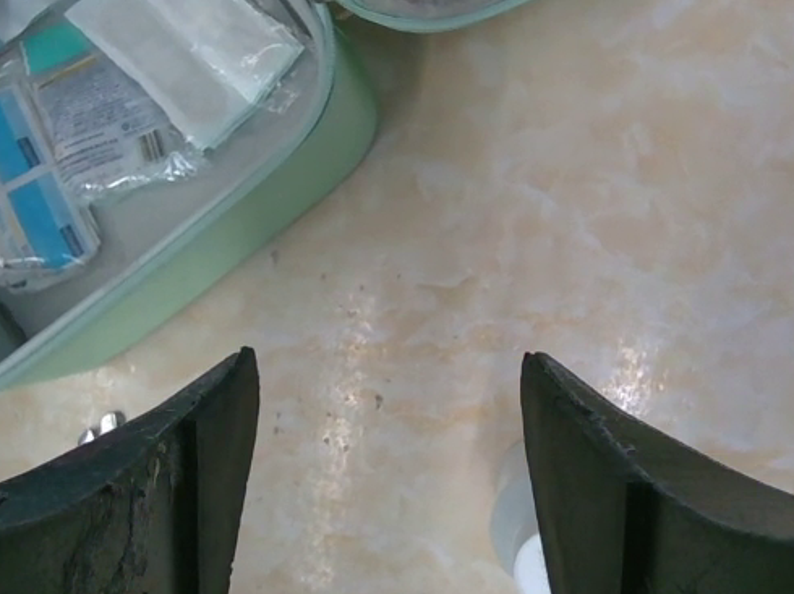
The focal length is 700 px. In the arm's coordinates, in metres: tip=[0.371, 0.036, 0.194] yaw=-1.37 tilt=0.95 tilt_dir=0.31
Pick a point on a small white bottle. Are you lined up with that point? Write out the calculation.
Small white bottle: pixel (514, 528)
Spot straight below the gripper: (451, 342)
Gap right in the picture ≈ 0.028 m
Gap up in the picture ≈ -0.062 m
Picture right, in the arm's axes = (cos(yaw), sin(yaw)) = (cos(-1.37), sin(-1.37)) = (0.199, -0.980)
Picture up, in the arm's axes = (-sin(yaw), cos(yaw)) = (0.980, 0.199)
Move = gap right × picture right + gap up × picture up = 0.028 × (0.199, -0.980) + (-0.062) × (0.980, 0.199) = (-0.055, -0.040) m
Goal = tip + move = (0.371, 0.036) + (-0.055, -0.040) = (0.316, -0.004) m
Length of the move = √((-0.055)² + (-0.040)²) = 0.068 m
Lined up (within 0.02 m)? 0.068 ≥ 0.02, so no
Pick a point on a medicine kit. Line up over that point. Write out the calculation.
Medicine kit: pixel (41, 120)
Spot straight below the gripper: (451, 342)
Gap right in the picture ≈ -0.199 m
Gap up in the picture ≈ 0.106 m
Picture right, in the arm's axes = (cos(yaw), sin(yaw)) = (cos(-1.37), sin(-1.37)) = (0.199, -0.980)
Picture up, in the arm's axes = (-sin(yaw), cos(yaw)) = (0.980, 0.199)
Move = gap right × picture right + gap up × picture up = -0.199 × (0.199, -0.980) + 0.106 × (0.980, 0.199) = (0.064, 0.216) m
Goal = tip + move = (0.371, 0.036) + (0.064, 0.216) = (0.435, 0.252) m
Length of the move = √(0.064² + 0.216²) = 0.225 m
Lined up before the move (within 0.02 m)? 0.225 ≥ 0.02, so no
